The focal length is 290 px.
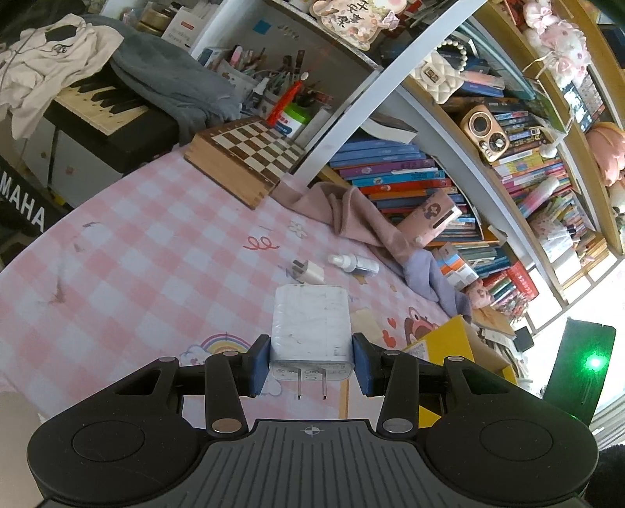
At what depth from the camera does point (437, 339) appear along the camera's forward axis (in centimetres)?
40.8

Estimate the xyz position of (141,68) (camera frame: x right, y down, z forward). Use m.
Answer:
(-0.294, -0.343, 0.343)

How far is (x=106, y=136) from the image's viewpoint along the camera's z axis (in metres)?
0.297

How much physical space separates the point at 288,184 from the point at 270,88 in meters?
0.310

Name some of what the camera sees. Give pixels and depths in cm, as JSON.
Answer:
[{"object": "large white charger", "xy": [311, 324], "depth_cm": 13.9}]

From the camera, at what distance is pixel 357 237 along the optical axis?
0.576 m

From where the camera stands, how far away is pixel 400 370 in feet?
0.285

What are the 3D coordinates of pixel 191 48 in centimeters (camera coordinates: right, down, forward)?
(-29.1, -52.8, 50.0)

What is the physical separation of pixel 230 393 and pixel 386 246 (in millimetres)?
565

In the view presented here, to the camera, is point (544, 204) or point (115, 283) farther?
point (544, 204)

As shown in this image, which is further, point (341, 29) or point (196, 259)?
point (341, 29)

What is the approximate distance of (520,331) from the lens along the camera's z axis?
78.3 cm

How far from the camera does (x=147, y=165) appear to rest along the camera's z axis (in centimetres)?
33.3

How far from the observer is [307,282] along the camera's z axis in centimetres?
39.0

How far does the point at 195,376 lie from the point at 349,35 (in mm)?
595

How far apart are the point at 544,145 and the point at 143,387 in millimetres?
773

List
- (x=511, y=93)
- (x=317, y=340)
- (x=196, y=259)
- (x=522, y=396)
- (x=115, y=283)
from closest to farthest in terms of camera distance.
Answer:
(x=522, y=396) → (x=317, y=340) → (x=115, y=283) → (x=196, y=259) → (x=511, y=93)

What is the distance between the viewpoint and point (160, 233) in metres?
0.288
